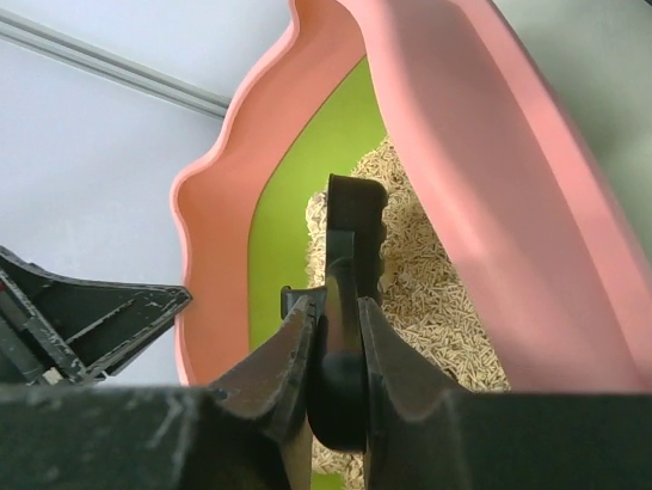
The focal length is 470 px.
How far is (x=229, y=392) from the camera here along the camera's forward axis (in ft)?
0.249

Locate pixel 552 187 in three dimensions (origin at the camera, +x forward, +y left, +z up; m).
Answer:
(0.168, -0.083, 0.021)

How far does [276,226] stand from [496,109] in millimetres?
263

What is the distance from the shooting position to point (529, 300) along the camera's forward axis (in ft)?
0.441

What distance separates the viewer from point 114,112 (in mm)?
764

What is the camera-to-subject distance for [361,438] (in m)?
0.099

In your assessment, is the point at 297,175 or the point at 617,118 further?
the point at 297,175

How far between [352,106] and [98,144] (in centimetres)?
54.2

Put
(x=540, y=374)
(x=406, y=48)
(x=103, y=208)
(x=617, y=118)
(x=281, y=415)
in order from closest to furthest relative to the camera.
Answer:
1. (x=281, y=415)
2. (x=540, y=374)
3. (x=406, y=48)
4. (x=617, y=118)
5. (x=103, y=208)

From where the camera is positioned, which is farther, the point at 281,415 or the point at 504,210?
the point at 504,210

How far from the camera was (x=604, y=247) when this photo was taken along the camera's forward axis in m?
0.152

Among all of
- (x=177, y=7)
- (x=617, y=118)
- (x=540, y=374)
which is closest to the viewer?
(x=540, y=374)

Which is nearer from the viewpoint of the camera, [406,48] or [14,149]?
[406,48]

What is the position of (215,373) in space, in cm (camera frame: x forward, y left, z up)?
(32.3, 7.7, -8.9)

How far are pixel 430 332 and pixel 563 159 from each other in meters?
0.149

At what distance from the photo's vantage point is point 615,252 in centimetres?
14.9

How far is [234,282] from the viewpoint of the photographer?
380 mm

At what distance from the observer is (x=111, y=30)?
2.296ft

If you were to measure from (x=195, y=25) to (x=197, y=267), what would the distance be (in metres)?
0.475

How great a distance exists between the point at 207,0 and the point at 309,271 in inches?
17.12

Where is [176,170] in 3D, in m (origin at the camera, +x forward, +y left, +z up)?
(0.803, 0.255, 0.127)

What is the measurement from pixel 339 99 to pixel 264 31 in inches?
15.78

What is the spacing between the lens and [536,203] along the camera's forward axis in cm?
15.8
